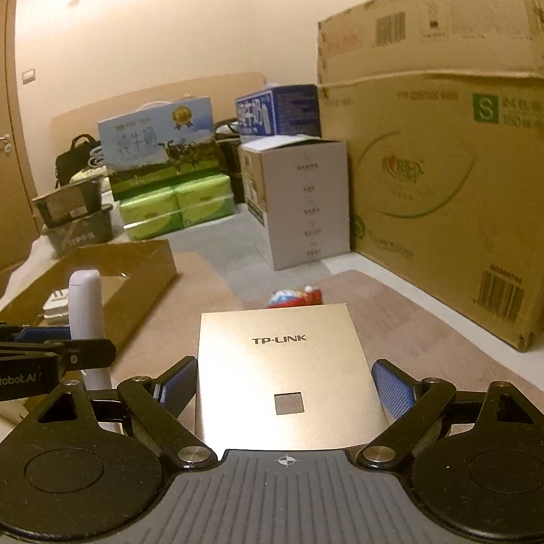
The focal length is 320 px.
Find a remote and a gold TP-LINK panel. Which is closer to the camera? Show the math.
Remote: at (87, 308), depth ≈ 18.2 cm
Gold TP-LINK panel: at (283, 367), depth ≈ 13.5 cm
Comparison: 13.5 < 18.2
Closer to the camera: gold TP-LINK panel
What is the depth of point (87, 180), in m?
0.619
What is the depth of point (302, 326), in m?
0.154
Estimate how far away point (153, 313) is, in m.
0.412
